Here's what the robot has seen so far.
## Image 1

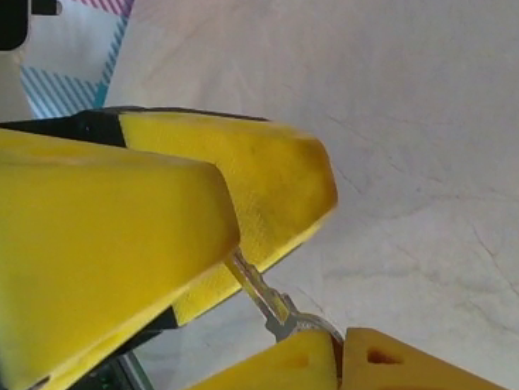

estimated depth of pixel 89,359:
3.4 inches.
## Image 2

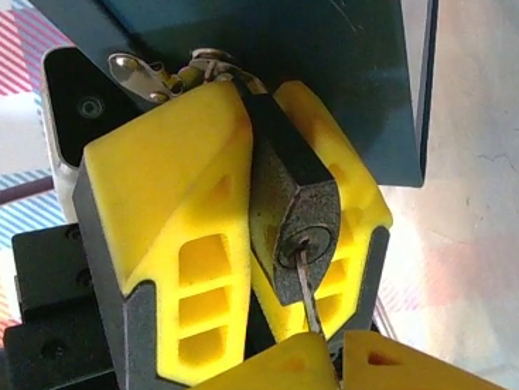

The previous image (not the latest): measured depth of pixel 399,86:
10.8 inches.
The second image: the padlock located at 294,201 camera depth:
3.8 inches.
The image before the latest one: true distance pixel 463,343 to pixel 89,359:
7.2 inches.
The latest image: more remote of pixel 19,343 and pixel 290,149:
Pixel 19,343.
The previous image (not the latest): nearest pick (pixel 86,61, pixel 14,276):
Pixel 14,276.
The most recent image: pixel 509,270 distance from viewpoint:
8.6 inches.
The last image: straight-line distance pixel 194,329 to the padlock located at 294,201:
1.5 inches.
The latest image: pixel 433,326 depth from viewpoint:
14.5 inches.
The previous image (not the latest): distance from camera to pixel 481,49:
9.2 inches.
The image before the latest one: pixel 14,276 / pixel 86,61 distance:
25.7 inches.
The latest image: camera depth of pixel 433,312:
14.2 inches.
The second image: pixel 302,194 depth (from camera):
3.7 inches.
